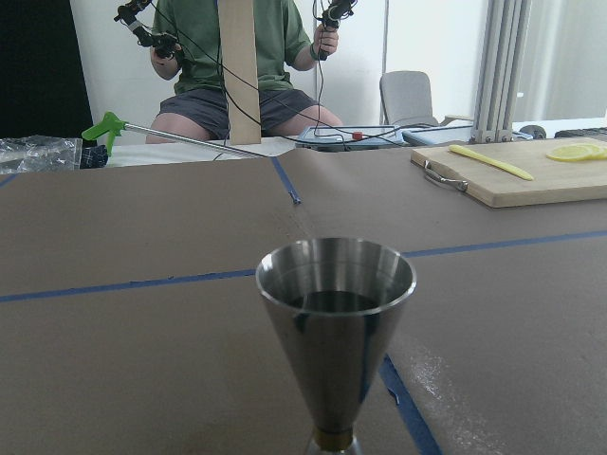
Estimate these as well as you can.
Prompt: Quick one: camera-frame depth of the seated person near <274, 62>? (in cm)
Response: 168.7 centimeters.

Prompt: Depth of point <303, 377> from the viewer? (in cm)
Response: 13.4 centimeters.

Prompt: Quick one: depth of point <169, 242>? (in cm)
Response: 43.8 centimeters.

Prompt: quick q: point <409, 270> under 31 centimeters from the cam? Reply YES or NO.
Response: YES.

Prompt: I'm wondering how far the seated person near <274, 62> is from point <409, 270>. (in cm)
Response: 169.3 centimeters.

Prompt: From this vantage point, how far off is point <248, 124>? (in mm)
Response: 1299 millimeters.

